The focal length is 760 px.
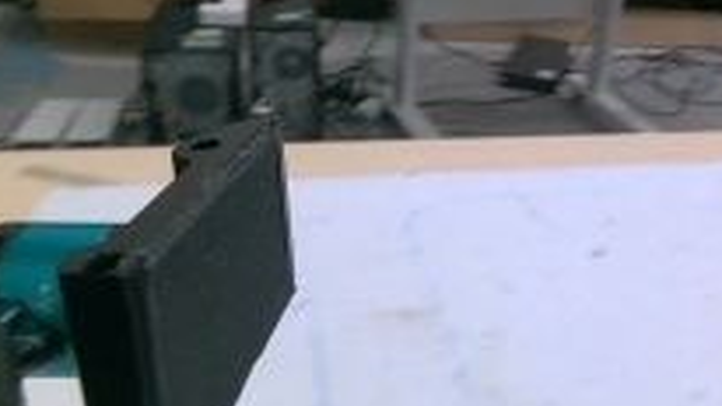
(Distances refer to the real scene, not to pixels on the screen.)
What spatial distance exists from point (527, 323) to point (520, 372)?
0.102ft

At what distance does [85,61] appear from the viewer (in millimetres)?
2442

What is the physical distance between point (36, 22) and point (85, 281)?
298.1 cm

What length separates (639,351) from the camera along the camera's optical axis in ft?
1.037

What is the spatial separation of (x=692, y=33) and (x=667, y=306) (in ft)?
9.293

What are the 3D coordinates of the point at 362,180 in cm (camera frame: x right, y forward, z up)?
(0.2, 44.4, 1.4)

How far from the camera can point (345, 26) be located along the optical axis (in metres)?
2.923

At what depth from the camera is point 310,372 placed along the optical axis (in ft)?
1.023

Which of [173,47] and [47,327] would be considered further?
[173,47]

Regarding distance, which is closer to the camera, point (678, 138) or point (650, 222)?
point (650, 222)

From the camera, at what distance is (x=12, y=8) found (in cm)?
290.0

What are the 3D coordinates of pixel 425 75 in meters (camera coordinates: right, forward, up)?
(0.216, 2.485, 0.421)

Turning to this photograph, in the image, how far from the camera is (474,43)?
2771 mm

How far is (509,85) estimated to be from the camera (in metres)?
2.407

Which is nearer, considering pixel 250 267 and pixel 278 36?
pixel 250 267

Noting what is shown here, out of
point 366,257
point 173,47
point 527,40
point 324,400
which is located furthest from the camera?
point 527,40

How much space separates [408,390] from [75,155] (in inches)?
11.75

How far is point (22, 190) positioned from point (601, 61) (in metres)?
1.930

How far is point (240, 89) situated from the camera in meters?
1.664

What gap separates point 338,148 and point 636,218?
0.675ft

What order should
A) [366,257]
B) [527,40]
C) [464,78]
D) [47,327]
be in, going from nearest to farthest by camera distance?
[47,327] < [366,257] < [464,78] < [527,40]

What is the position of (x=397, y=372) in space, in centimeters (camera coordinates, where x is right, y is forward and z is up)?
(1.6, 31.0, -6.7)

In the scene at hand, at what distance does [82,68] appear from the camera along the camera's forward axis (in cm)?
238.3
